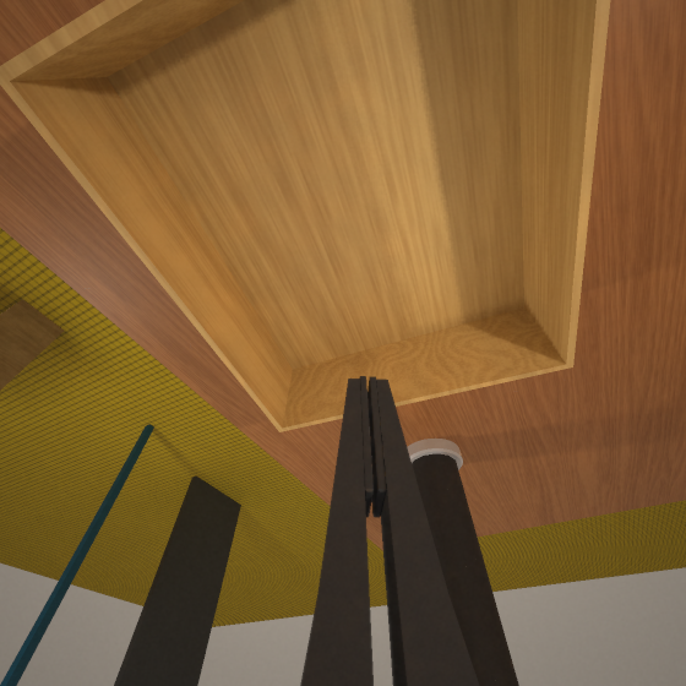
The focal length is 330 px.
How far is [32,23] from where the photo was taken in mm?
213

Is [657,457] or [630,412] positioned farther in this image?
[657,457]

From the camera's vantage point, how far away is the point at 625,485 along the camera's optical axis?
0.578m

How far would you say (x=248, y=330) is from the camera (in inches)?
12.71

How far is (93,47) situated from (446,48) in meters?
0.203

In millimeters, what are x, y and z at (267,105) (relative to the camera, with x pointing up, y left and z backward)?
(168, 54, -237)

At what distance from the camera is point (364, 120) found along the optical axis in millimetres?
242

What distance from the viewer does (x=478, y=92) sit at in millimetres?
231

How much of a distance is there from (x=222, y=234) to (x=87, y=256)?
0.136m

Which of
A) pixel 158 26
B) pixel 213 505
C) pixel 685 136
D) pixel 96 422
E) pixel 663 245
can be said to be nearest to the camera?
pixel 158 26

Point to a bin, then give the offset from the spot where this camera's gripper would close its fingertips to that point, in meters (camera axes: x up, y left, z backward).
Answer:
[341,179], offset (0.148, 0.010, -0.149)

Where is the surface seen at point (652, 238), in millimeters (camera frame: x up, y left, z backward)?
(94, -277, -299)

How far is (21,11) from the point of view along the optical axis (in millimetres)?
210

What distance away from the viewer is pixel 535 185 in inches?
9.63

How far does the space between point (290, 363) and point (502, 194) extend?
0.889 ft

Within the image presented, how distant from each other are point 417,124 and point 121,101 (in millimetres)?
211

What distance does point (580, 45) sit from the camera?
160 millimetres

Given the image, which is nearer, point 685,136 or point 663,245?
point 685,136
